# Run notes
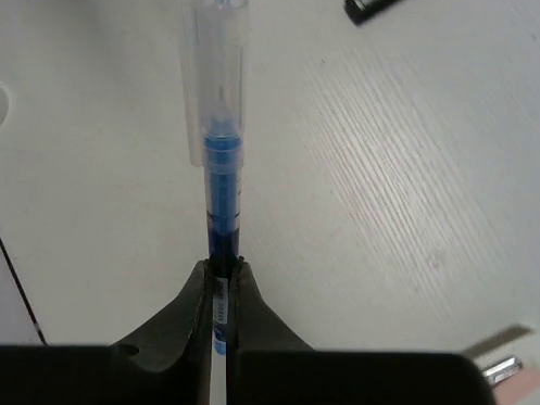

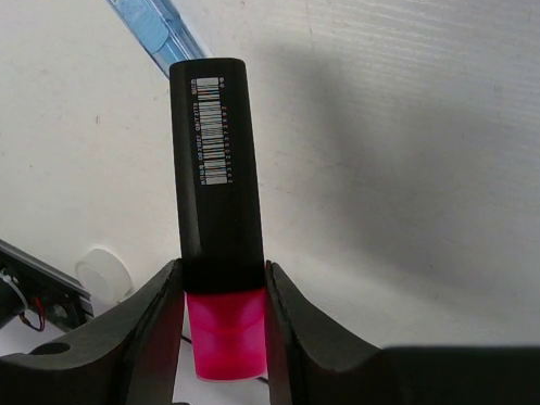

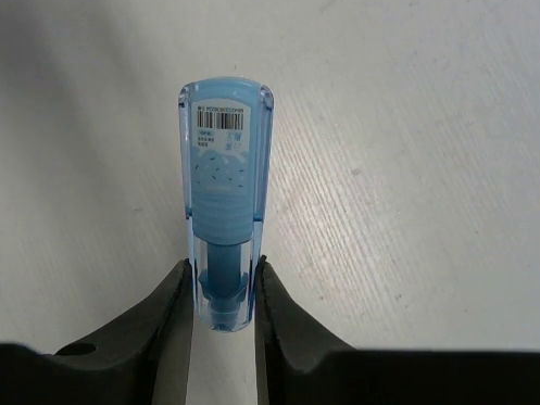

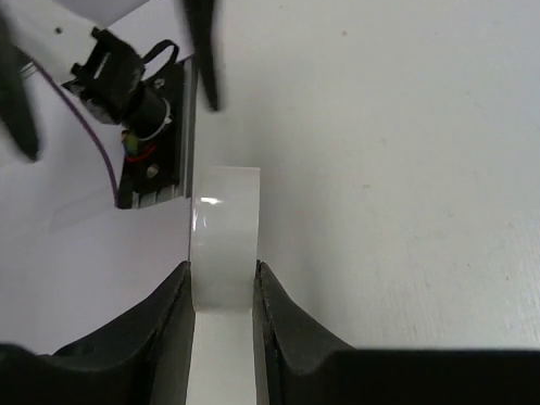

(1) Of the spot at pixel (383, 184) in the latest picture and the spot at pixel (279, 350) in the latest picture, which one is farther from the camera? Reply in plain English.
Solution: My answer is the spot at pixel (383, 184) in the latest picture.
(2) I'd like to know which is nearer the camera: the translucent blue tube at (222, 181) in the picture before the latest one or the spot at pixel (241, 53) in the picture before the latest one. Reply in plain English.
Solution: Looks like the translucent blue tube at (222, 181) in the picture before the latest one.
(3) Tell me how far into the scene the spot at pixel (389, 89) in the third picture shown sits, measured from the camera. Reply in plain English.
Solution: Looks like 30.6 cm.
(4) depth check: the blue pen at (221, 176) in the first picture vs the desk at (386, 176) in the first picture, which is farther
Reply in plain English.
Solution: That would be the desk.
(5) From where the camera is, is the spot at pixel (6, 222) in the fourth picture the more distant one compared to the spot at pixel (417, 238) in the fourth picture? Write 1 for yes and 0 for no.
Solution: 1
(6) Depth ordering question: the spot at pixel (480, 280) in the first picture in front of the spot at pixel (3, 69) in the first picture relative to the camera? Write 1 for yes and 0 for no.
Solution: 1
